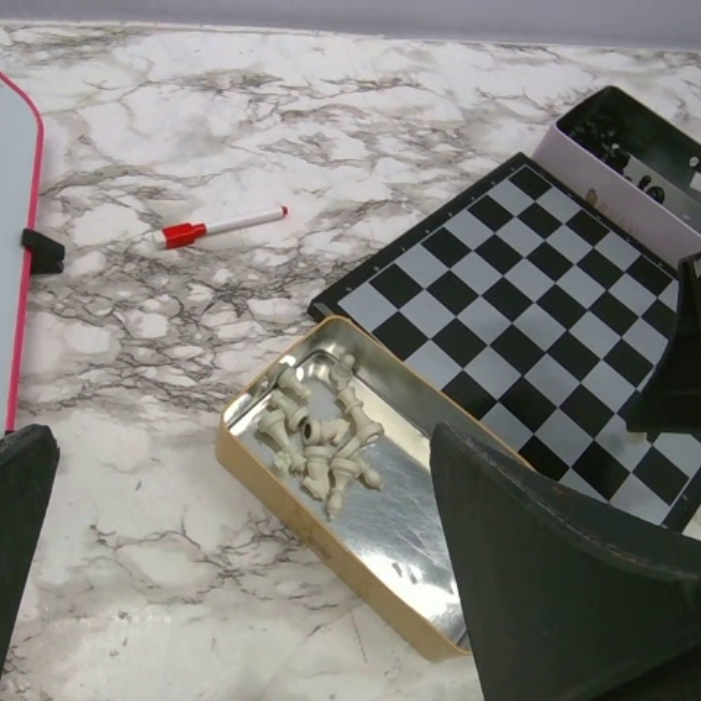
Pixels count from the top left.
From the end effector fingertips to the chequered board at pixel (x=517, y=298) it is 0.399 m.
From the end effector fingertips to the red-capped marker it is 0.352 m.
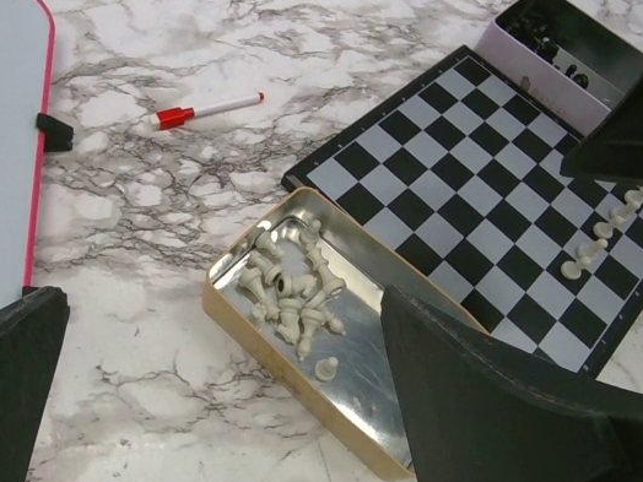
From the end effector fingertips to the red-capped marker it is 0.346 m.
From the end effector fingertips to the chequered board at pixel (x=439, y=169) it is 0.381 m.
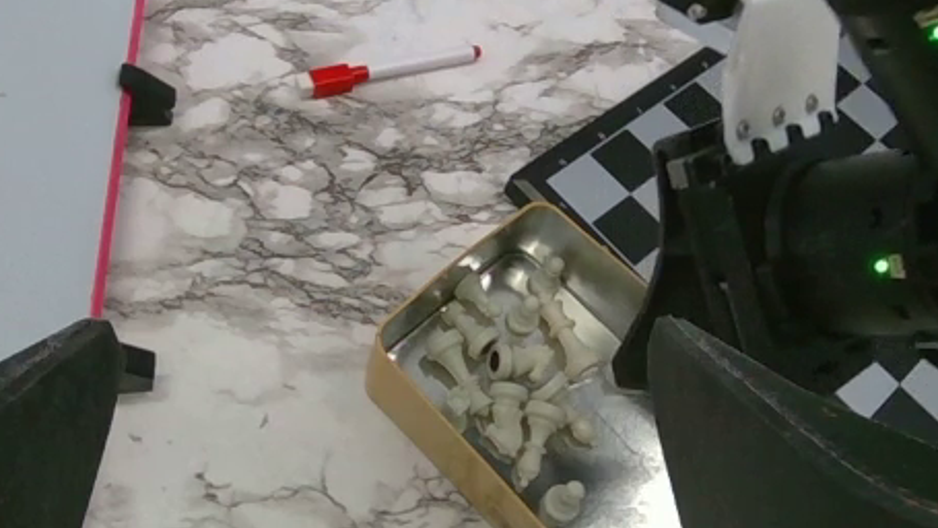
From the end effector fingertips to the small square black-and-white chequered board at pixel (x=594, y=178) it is 0.345 m.
